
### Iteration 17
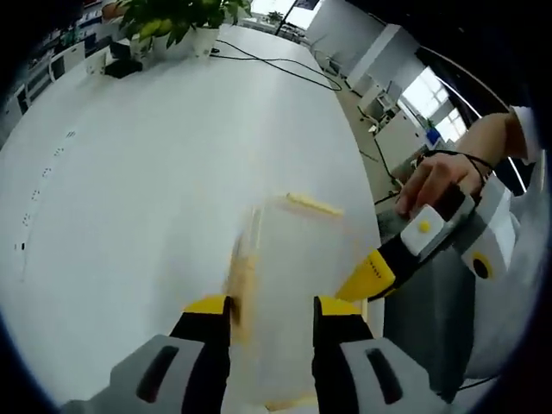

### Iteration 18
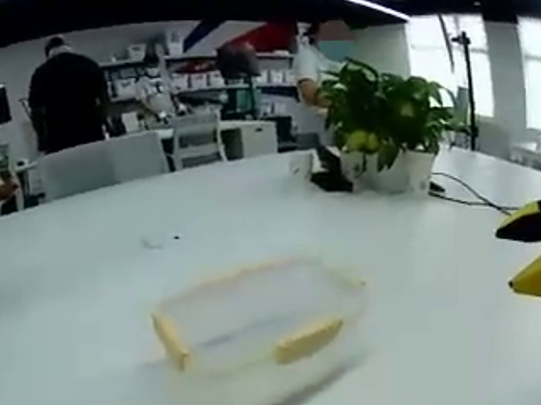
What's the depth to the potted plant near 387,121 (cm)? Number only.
81.2

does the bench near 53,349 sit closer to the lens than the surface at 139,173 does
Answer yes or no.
Yes

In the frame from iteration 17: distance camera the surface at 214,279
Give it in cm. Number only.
16.8

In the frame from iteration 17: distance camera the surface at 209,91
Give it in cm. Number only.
29.2

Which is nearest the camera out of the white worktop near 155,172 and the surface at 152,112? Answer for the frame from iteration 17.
white worktop near 155,172

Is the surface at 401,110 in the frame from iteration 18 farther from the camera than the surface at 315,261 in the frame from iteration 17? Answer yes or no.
Yes

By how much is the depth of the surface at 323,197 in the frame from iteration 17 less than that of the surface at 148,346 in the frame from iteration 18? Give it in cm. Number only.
5.6

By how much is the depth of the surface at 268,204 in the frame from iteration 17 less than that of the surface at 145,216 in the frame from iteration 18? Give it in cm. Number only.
52.4

